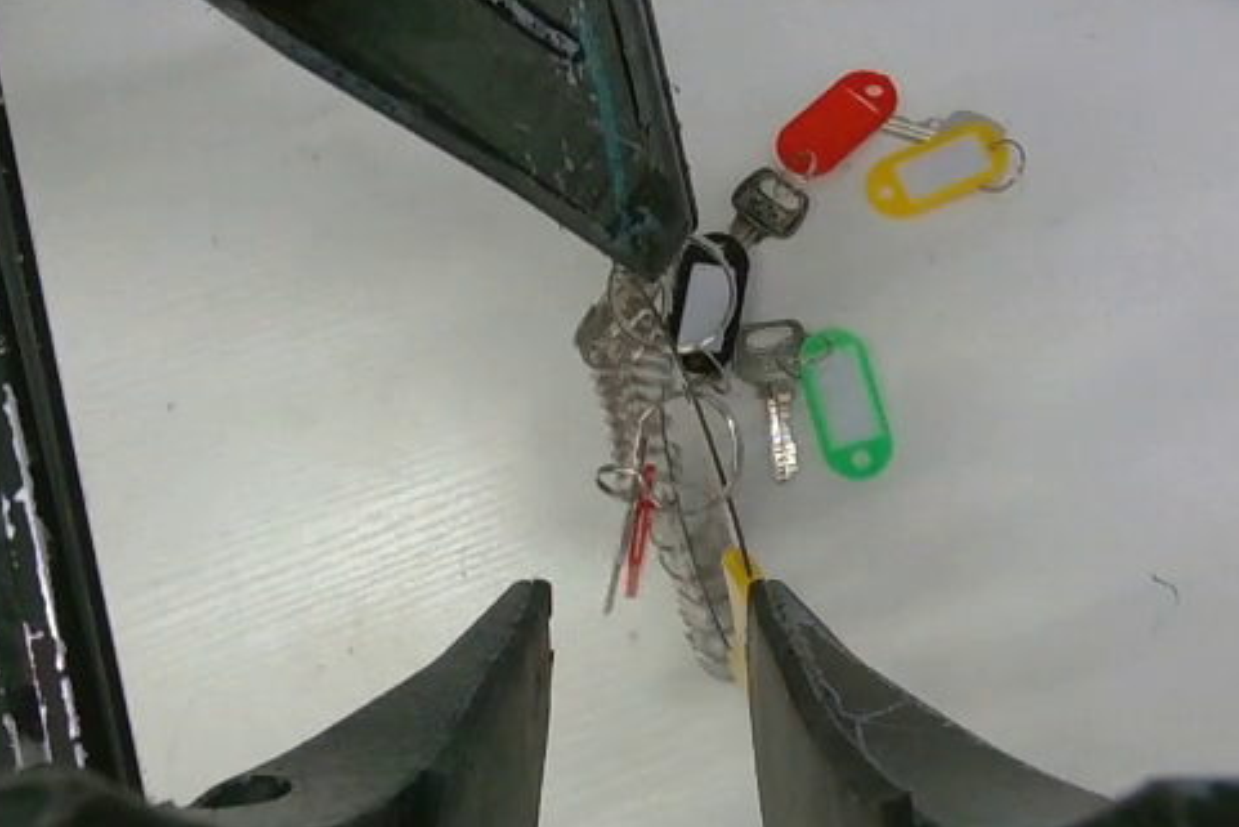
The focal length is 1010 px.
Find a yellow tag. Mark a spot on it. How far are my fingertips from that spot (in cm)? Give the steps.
Where the fingertips would meet: at (649, 599), depth: about 14.9 cm
Yellow tag: at (951, 166), depth: about 33.1 cm
Forward = object depth - fingertip depth = 33.1 - 14.9 = 18.2 cm
Right of the fingertips: about 9.8 cm
Down from the fingertips: about -12.2 cm
Straight-line distance = sqrt(forward^2 + right^2 + down^2) = sqrt(18.2^2 + 9.8^2 + (-12.2)^2) = 24.0 cm
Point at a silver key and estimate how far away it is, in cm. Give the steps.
Location: (768, 199)
Edges: (743, 241), (789, 179)
Span in the image = sqrt((789 - 743)^2 + (241 - 179)^2) = 77 px
Actual span: about 2.7 cm
Depth = focal length * actual span / span in the image = 1010 * 2.7 / 77 = 35.4 cm
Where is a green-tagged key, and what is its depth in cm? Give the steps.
Location: (835, 364)
Edges: (825, 332), (866, 478)
Span in the image = sqrt((866 - 825)^2 + (478 - 332)^2) = 152 px
Actual span: about 4.8 cm
Depth = focal length * actual span / span in the image = 1010 * 4.8 / 152 = 31.9 cm
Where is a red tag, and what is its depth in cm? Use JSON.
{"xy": [848, 114], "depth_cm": 33.5}
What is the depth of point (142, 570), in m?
0.308
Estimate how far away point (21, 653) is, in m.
0.301
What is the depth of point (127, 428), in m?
0.319
